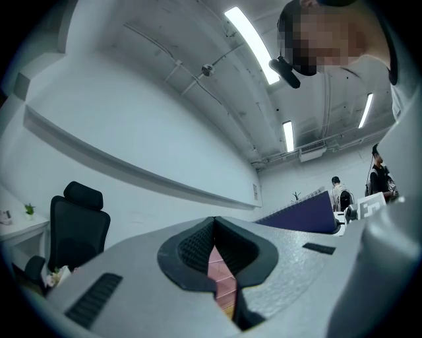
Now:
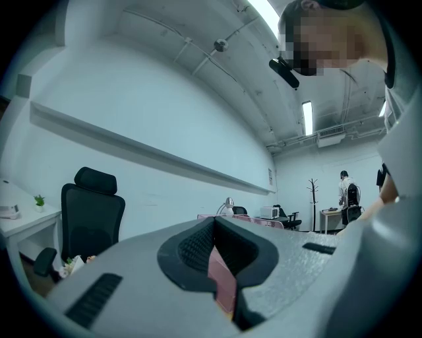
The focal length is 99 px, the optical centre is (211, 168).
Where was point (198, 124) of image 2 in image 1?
[184, 145]
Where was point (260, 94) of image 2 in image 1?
[244, 115]
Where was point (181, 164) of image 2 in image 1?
[166, 183]
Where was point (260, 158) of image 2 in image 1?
[245, 174]
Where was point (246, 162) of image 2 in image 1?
[230, 180]
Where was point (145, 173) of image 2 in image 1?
[131, 191]
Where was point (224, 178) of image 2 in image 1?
[208, 196]
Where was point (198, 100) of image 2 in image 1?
[185, 122]
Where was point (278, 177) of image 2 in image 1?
[263, 192]
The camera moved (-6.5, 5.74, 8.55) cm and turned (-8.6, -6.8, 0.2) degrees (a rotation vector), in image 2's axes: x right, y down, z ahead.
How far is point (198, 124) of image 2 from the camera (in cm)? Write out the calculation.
In image 1: (184, 145)
Lens distortion: small
With the camera's turn undone = (184, 145) rotated by (8.6, 6.8, -0.2) degrees = (195, 130)
Parallax in y = 130 - 124 = 6 px, too small to triangulate
Depth by eye: about 129.9 cm
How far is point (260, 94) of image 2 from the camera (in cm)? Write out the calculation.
In image 1: (244, 115)
Lens distortion: too large to triangulate
Depth by eye: about 185.8 cm
